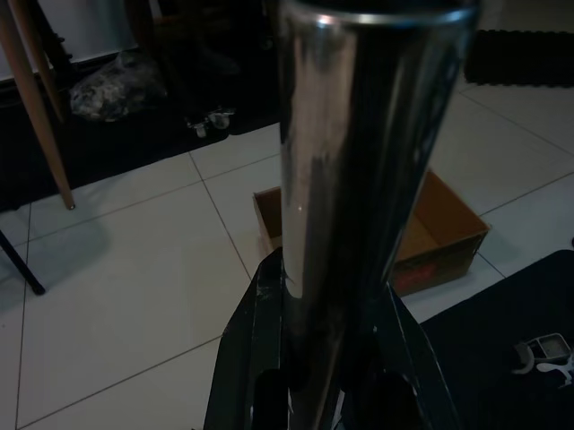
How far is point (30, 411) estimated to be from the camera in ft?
2.642

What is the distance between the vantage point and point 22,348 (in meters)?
0.896

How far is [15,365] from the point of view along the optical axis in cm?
87.3

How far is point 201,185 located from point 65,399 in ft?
2.339

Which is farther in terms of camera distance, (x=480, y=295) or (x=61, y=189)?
(x=61, y=189)

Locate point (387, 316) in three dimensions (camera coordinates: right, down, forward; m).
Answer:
(0.019, 0.019, 0.070)

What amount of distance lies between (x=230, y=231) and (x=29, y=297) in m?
0.575

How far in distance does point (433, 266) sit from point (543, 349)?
29.5cm

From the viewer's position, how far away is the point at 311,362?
0.070m

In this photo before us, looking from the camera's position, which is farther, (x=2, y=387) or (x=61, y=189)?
(x=61, y=189)

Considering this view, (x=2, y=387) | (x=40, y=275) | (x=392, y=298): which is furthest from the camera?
(x=40, y=275)

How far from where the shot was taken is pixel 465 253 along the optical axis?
0.859 m

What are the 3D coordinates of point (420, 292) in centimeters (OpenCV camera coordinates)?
(33.4, 18.6, 93.2)

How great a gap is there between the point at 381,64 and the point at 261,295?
48 mm

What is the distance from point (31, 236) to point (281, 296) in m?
1.351

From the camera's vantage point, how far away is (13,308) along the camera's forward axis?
0.970 m

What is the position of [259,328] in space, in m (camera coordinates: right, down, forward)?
(-0.006, 0.020, 0.067)

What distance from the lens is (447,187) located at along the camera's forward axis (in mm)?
921

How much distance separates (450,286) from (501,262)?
0.562ft

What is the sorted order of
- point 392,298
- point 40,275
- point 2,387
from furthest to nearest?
point 40,275, point 2,387, point 392,298

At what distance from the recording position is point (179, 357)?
0.856m

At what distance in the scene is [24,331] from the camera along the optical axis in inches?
36.43
